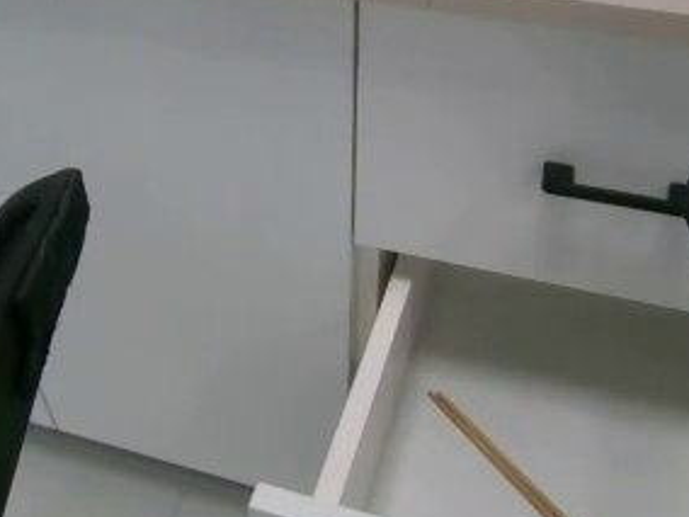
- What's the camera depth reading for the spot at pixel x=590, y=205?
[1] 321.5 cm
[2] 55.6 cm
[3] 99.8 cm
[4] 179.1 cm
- 2
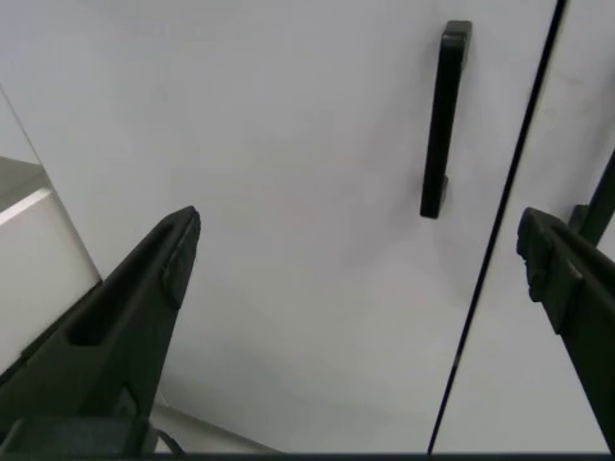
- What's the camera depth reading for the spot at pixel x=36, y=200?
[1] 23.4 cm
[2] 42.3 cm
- 2
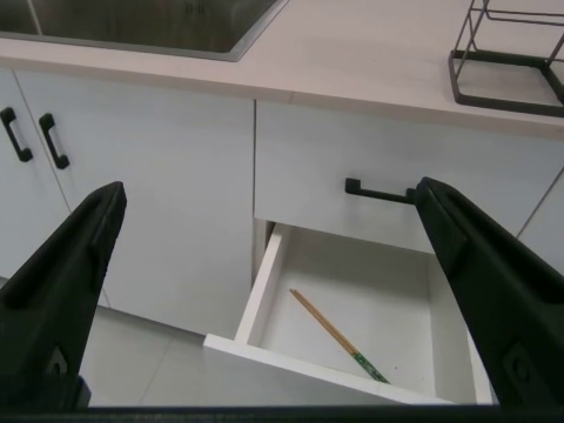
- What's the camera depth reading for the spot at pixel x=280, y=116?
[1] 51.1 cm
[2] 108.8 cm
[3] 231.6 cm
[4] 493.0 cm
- 1
